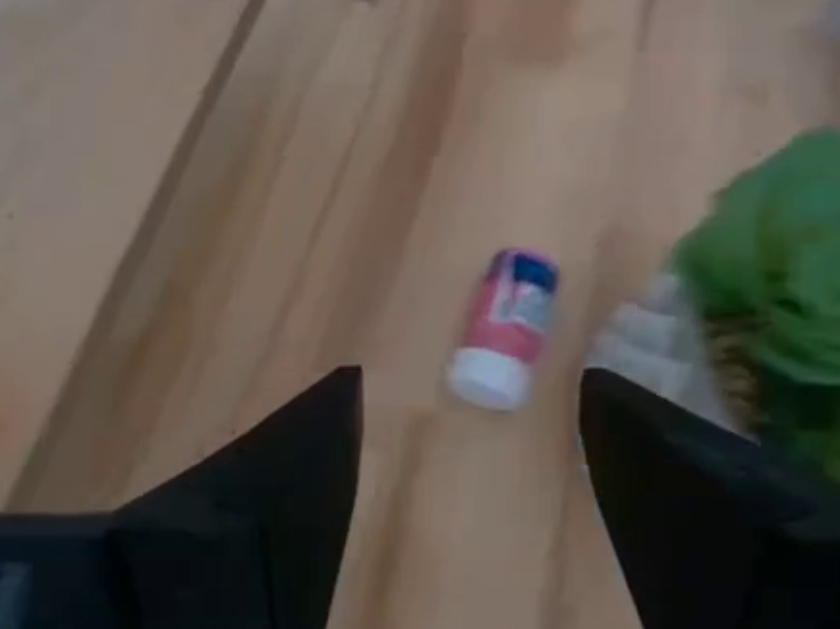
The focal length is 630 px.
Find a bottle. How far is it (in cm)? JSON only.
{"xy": [512, 305], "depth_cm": 30.5}
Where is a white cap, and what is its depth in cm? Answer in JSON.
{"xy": [487, 375], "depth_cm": 29.5}
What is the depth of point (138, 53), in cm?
21.4
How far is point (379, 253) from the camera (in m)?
0.356
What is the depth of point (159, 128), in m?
0.203
